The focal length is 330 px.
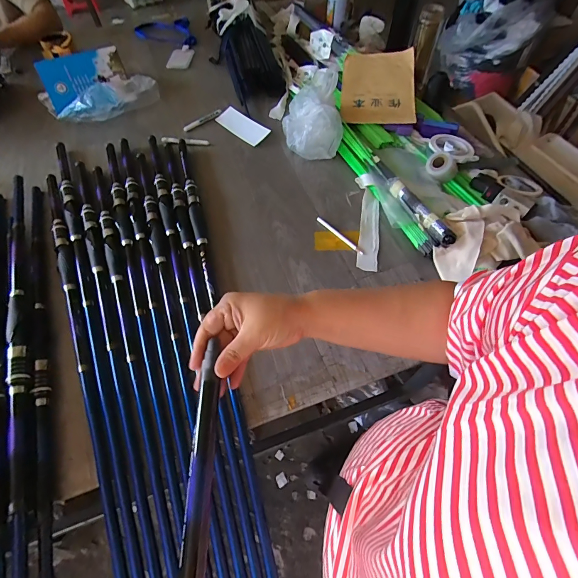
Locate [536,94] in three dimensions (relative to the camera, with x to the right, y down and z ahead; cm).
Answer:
(151.4, -119.1, 202.5)

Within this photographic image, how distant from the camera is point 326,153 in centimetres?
81.6

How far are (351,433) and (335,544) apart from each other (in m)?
0.88

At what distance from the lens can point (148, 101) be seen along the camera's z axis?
3.032 ft

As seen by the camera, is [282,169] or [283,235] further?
[282,169]

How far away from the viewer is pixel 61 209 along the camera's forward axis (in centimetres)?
70.1

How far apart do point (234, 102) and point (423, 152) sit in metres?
0.53

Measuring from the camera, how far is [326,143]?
2.629 ft

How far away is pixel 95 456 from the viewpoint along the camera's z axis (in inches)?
18.62

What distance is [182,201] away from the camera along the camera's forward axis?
0.71m

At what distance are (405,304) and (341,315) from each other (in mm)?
70

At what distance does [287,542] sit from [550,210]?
1.16 meters

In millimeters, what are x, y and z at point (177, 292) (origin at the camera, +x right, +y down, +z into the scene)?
(-200, 7, 595)

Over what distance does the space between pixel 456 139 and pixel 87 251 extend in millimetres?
873

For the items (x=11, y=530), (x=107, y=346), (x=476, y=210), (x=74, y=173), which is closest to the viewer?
(x=11, y=530)

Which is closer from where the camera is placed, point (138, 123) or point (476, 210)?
point (476, 210)

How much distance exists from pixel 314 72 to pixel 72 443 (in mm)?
1073

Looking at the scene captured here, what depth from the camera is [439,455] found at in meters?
0.21

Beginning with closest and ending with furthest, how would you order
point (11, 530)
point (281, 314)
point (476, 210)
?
point (281, 314) < point (11, 530) < point (476, 210)

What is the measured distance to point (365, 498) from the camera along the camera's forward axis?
33.0 centimetres

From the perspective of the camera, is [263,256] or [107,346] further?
[263,256]

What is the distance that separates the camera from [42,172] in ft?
2.54

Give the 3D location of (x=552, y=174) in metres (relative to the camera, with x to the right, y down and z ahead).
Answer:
(0.881, -0.383, 1.106)
